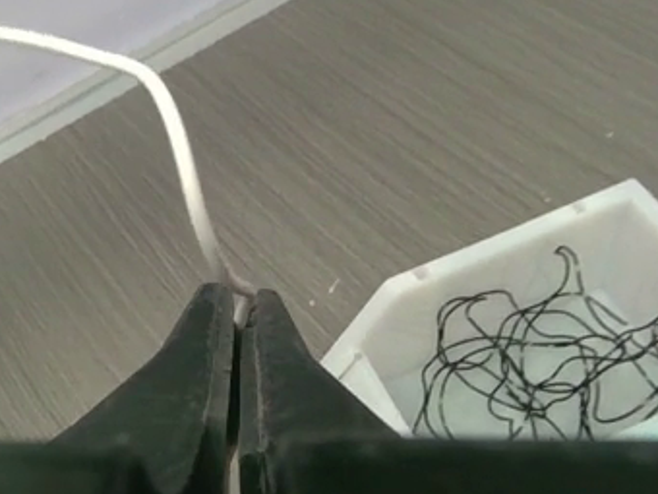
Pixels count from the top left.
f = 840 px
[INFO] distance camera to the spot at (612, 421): 425 mm.
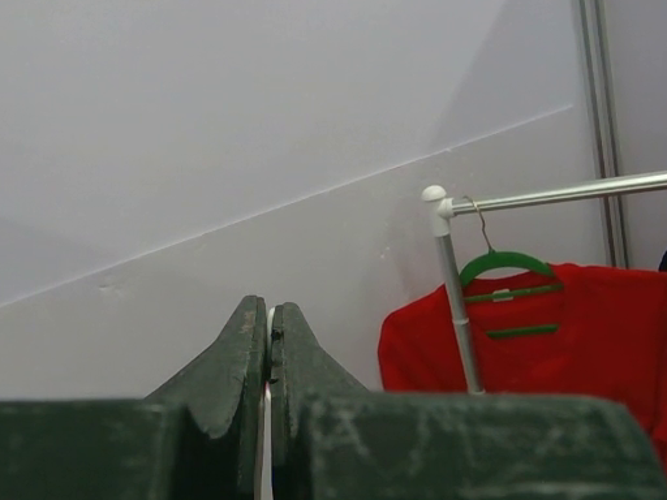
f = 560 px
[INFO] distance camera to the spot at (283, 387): 87 mm.
